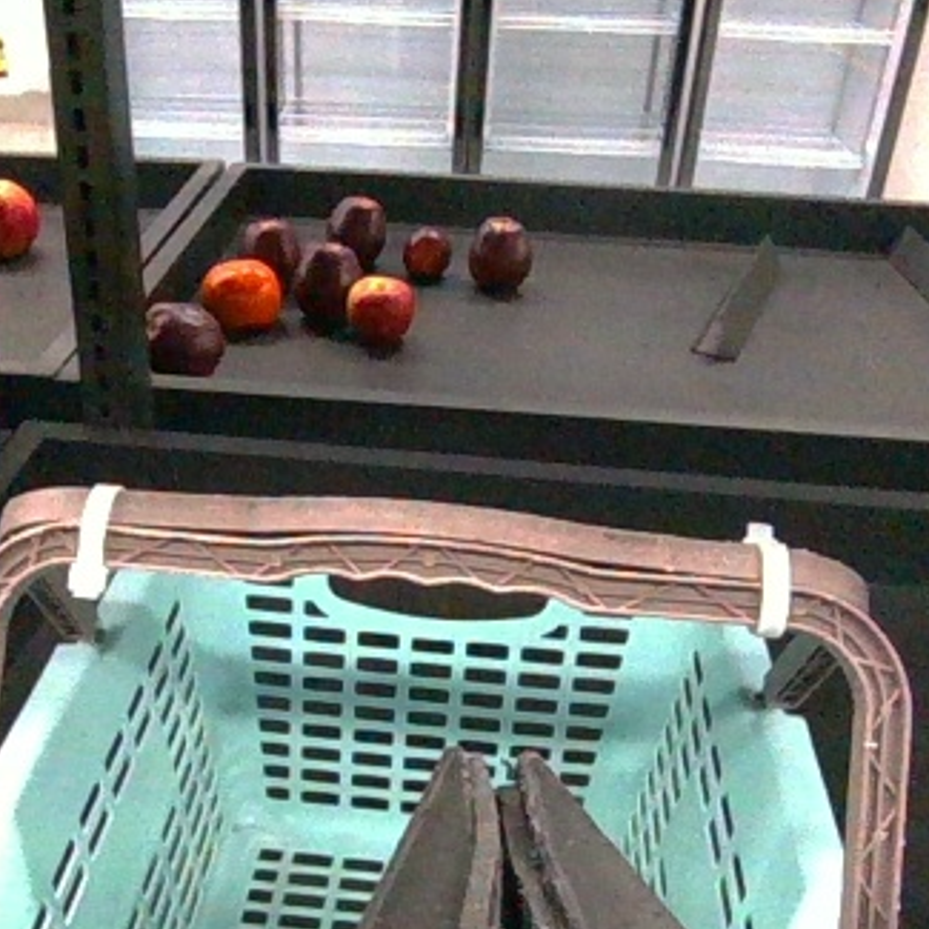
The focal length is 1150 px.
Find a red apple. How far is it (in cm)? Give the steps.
Position in the image: (381, 301)
Edges: (381, 275), (381, 347)
Size in pixels = 347 - 275 = 72 px
Real size ~ 7.8 cm
Depth = focal length * real size / size in pixels = 1150 * 7.8 / 72 = 124.6 cm
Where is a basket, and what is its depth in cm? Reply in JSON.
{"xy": [198, 793], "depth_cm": 57.3}
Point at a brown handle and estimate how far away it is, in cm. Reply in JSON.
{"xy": [204, 535], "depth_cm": 34.3}
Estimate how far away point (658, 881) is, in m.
0.523
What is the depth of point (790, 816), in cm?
38.8
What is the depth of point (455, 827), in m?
0.088
